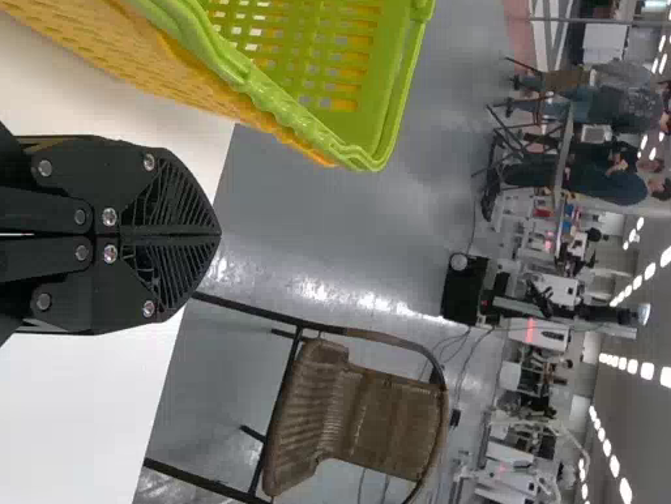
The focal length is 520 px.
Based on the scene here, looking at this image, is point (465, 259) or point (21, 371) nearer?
point (21, 371)

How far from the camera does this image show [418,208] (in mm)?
3374

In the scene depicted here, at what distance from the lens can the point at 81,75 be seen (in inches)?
15.45

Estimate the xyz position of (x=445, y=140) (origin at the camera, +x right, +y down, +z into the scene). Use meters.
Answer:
(0.799, -0.810, 3.651)

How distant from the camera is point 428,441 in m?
1.69

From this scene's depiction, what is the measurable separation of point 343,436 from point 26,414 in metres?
1.41

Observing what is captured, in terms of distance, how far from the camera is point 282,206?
1951 mm

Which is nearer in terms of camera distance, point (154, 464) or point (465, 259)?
point (154, 464)

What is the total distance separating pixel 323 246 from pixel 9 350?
1909 mm

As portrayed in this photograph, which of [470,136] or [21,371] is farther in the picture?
[470,136]

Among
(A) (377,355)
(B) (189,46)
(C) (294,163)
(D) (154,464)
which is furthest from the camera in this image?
(A) (377,355)

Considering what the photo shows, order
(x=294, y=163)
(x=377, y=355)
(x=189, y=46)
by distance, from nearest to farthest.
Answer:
(x=189, y=46)
(x=294, y=163)
(x=377, y=355)

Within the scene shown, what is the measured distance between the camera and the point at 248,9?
407mm

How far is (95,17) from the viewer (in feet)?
0.82

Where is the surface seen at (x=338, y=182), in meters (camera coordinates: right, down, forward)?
(0.017, -0.315, 2.311)

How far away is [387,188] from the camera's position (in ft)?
9.32

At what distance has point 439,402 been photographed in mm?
1714

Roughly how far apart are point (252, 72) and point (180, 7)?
4.7cm

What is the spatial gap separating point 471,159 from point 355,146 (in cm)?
434.7

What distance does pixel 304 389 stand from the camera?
1.49m

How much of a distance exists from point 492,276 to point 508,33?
2395 mm

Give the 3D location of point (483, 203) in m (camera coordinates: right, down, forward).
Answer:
(1.501, -0.497, 5.109)

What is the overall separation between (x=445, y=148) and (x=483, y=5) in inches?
50.25
